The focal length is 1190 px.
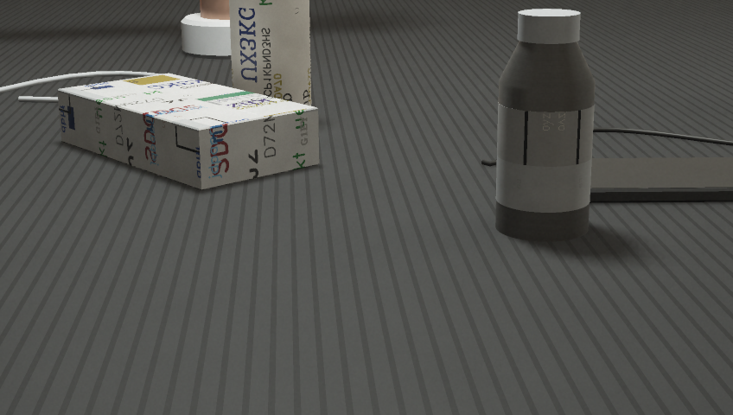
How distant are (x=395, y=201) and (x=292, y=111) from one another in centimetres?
9.9

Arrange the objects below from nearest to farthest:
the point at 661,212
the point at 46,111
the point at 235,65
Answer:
the point at 661,212 < the point at 235,65 < the point at 46,111

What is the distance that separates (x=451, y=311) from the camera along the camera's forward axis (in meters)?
0.500

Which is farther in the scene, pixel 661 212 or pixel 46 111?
pixel 46 111

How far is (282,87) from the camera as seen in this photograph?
32.12 inches

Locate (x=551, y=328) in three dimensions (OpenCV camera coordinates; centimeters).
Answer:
(7.4, 4.9, 48.1)

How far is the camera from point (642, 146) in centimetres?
77.8

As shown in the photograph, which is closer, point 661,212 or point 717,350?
point 717,350

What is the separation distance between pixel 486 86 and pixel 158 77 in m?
0.286

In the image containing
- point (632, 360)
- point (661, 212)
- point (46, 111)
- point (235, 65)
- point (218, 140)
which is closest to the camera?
point (632, 360)

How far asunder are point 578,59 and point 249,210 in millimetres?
194

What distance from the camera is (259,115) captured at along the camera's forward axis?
2.318 feet

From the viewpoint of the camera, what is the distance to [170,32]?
1302 mm

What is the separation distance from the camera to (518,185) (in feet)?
1.922

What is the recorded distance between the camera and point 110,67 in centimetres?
108.6

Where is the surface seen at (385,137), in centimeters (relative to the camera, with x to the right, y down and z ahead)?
(1.3, -4.8, 81.0)

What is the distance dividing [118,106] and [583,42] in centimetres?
61.0

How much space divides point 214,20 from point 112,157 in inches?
15.85

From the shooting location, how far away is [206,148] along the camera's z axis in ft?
2.228

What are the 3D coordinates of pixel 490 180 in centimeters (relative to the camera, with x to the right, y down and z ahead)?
(7.3, -1.6, 70.1)

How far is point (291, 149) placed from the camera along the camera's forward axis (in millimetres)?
721

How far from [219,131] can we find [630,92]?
0.405 metres

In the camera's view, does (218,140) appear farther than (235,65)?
No
